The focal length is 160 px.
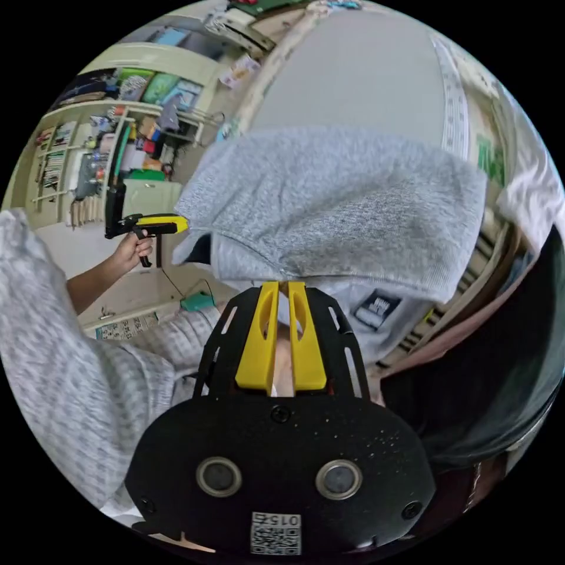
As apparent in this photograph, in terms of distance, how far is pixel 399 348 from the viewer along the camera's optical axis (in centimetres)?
22.4

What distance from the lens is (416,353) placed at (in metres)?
0.202

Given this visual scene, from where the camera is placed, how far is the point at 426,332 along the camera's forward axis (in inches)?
7.42

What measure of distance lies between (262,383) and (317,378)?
22 mm

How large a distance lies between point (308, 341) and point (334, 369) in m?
0.018

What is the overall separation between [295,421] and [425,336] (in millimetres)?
259

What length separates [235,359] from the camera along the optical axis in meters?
0.067

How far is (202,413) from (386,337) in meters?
0.266

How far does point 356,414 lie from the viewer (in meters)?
0.043

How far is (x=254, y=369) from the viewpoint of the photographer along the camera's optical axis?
64mm

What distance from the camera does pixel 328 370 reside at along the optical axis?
0.207 ft

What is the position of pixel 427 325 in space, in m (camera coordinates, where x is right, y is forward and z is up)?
(0.213, 0.187, -0.056)

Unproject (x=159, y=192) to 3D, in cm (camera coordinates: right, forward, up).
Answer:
(-130.4, 126.7, 99.6)

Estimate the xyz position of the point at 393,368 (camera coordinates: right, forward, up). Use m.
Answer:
(0.193, 0.234, -0.141)

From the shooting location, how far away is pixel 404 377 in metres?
0.210

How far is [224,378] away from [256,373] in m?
0.014

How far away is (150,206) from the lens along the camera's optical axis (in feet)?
4.189
